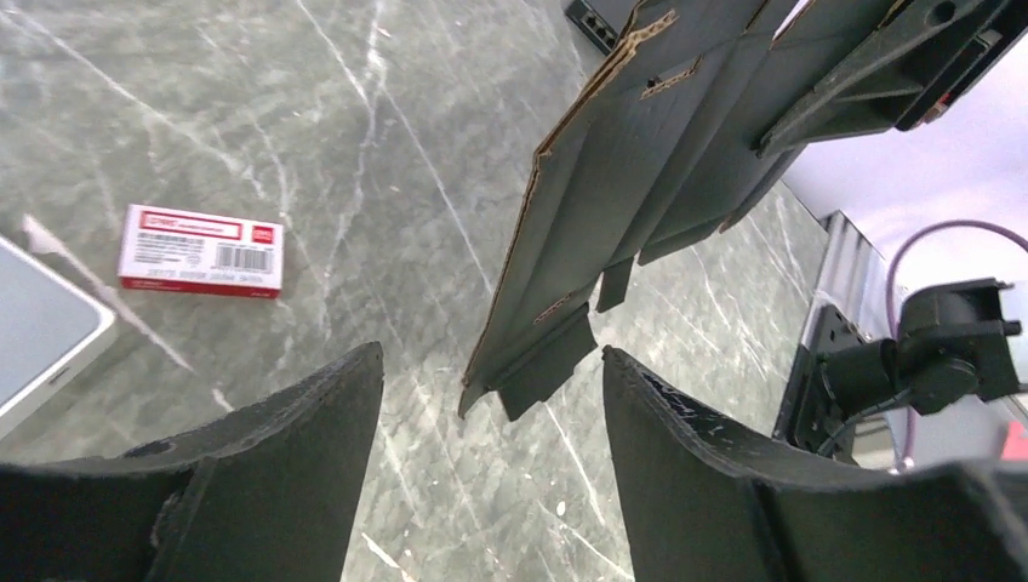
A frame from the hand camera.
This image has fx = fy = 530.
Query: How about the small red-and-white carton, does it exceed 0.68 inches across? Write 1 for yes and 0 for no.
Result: 1
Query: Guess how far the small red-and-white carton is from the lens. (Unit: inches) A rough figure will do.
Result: 10 inches
